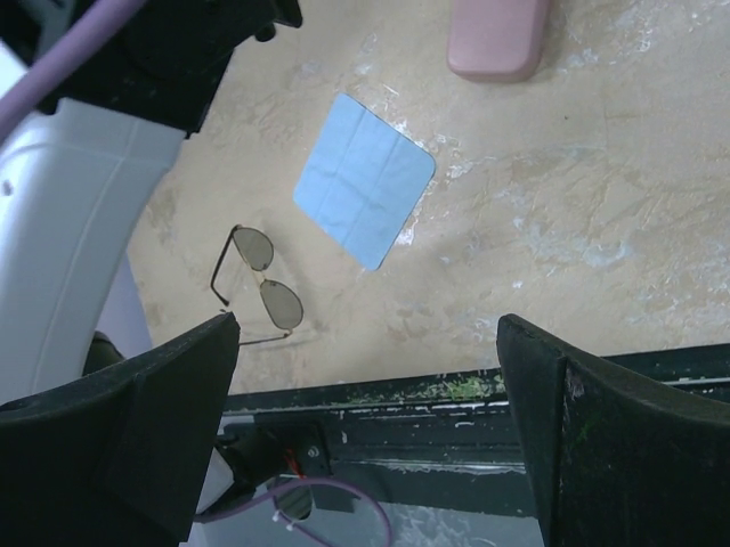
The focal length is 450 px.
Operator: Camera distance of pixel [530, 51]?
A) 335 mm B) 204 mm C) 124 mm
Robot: A
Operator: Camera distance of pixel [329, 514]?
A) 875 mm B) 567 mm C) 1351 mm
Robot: B
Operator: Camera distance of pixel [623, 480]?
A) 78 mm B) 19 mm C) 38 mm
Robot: A
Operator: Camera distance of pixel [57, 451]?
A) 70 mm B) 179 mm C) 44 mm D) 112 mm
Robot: A
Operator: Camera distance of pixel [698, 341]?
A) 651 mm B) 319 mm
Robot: B
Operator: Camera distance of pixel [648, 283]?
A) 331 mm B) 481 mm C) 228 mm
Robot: A
